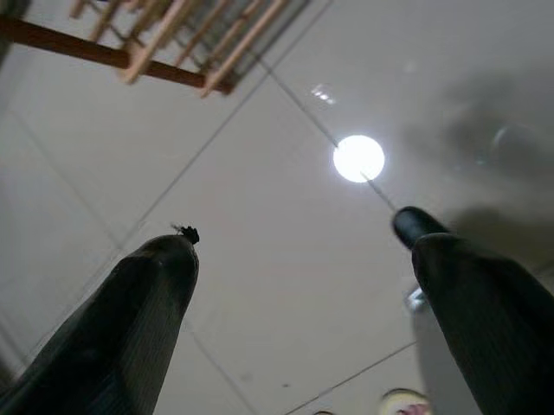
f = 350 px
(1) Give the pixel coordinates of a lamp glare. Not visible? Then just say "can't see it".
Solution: (358, 158)
